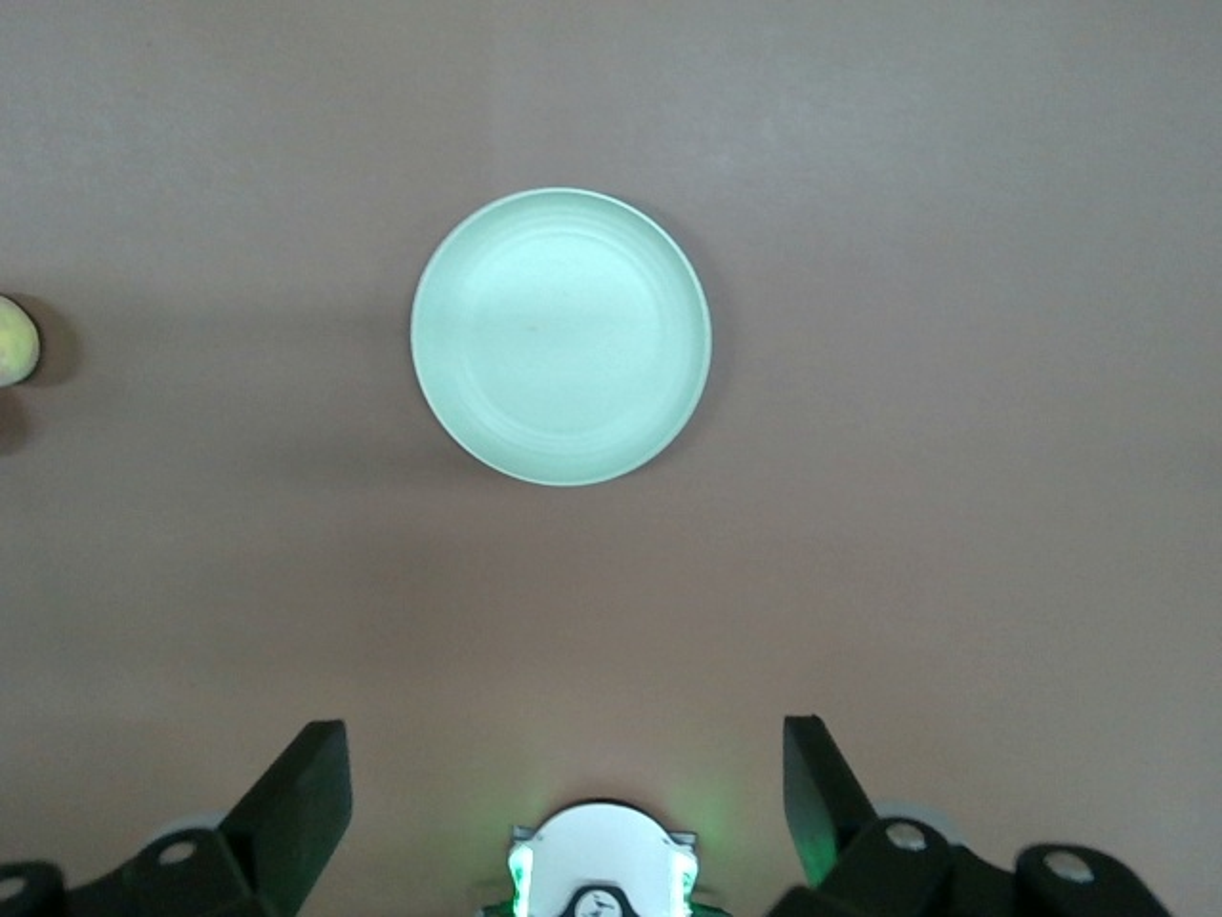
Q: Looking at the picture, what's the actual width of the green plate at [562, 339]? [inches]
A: Somewhere near 8.9in.
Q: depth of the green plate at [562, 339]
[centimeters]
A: 57.4cm or so.
